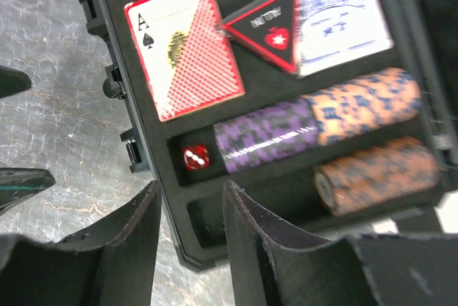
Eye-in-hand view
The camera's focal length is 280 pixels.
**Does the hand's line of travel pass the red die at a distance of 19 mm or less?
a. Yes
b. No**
b. No

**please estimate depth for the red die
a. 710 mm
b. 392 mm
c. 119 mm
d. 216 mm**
d. 216 mm

